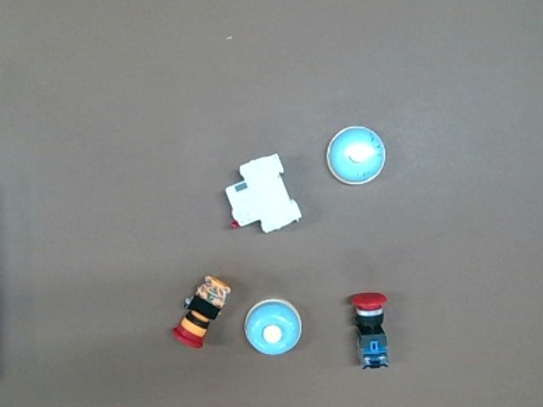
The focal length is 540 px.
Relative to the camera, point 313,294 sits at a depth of 0.614 m.
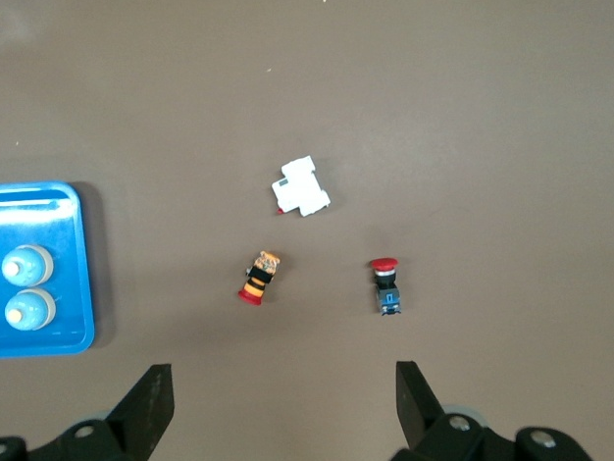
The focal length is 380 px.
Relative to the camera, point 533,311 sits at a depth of 0.572 m.
